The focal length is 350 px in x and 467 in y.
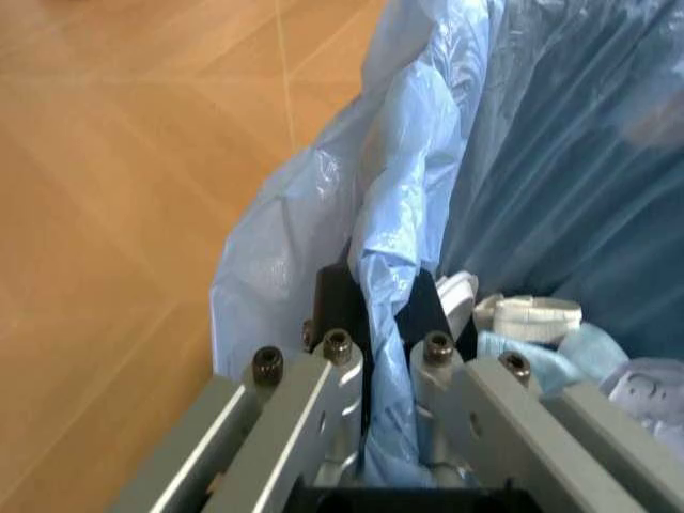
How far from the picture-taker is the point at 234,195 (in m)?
0.610

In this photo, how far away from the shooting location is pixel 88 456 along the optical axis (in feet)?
1.366

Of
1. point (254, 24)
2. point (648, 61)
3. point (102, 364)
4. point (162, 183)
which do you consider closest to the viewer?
point (648, 61)

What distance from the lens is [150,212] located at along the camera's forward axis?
0.570 metres

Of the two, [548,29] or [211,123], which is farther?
[211,123]

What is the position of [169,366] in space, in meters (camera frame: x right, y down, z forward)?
(-0.233, 0.110, 0.473)

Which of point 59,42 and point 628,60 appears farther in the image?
point 59,42

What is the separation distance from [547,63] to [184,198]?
21.81 inches

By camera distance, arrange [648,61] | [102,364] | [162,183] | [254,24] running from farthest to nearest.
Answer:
[254,24] → [162,183] → [102,364] → [648,61]

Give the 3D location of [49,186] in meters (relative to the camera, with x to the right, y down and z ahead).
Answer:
(-0.474, -0.088, 0.565)

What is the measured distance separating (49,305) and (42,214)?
0.427 ft

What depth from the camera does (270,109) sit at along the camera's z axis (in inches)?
28.13

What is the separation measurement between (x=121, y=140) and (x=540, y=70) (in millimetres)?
673

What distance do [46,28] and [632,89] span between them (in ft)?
3.209

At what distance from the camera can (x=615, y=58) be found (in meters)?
0.175

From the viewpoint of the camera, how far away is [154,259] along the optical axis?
537 millimetres

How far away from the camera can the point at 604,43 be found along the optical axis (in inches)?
6.88

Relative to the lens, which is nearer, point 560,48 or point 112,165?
point 560,48

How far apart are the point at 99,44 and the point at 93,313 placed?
485 millimetres

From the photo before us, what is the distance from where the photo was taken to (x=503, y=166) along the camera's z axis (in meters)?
0.213

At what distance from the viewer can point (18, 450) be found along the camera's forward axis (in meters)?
0.410

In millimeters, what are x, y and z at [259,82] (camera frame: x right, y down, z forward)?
(-174, -281, 744)

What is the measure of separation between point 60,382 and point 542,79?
569 millimetres
